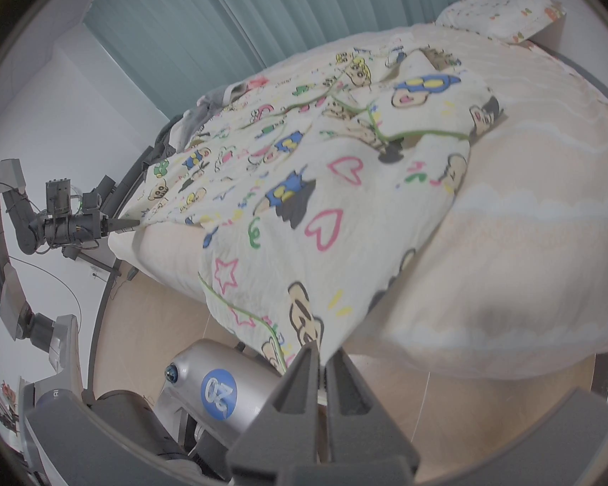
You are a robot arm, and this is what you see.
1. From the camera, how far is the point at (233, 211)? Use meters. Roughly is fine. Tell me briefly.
The point at (233, 211) sits 0.15 m from the camera.
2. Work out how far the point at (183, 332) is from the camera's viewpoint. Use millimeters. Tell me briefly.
Looking through the camera, the point at (183, 332) is about 722 mm away.
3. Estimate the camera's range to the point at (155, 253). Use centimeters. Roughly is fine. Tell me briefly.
The point at (155, 253) sits 25 cm from the camera.
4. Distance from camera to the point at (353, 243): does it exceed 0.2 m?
No
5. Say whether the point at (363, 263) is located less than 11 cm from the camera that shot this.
Yes
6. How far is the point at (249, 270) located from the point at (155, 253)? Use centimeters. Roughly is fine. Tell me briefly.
The real-world distance between the point at (249, 270) and the point at (155, 253) is approximately 24 cm.
